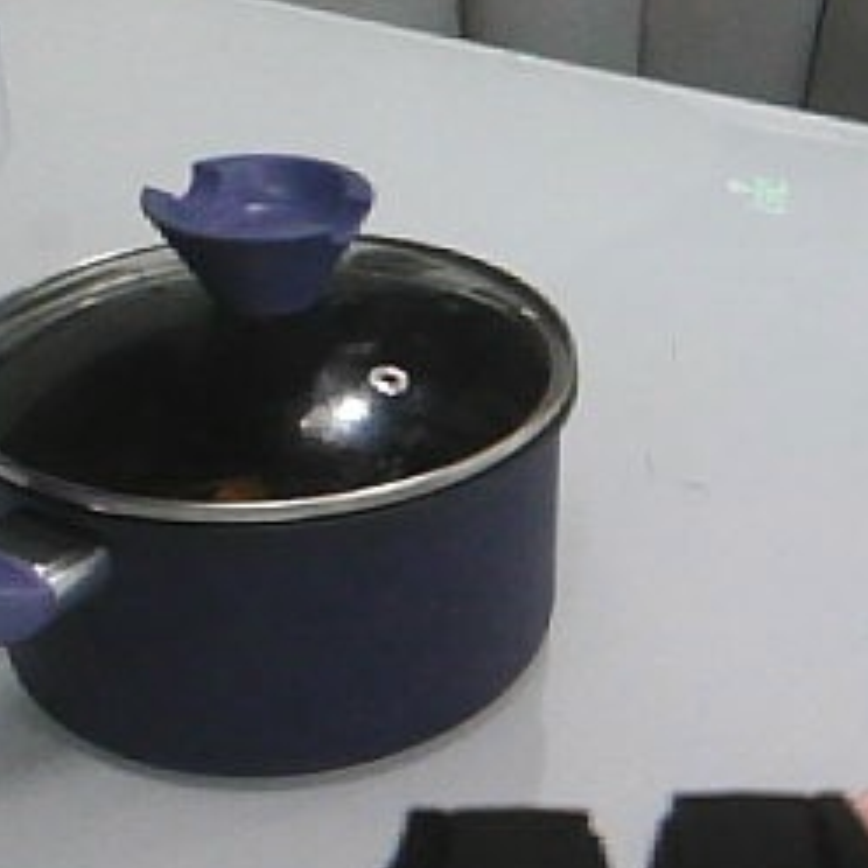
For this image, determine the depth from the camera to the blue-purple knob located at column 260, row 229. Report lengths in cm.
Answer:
about 44.0 centimeters
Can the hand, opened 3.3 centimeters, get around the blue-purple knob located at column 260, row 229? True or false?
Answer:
false
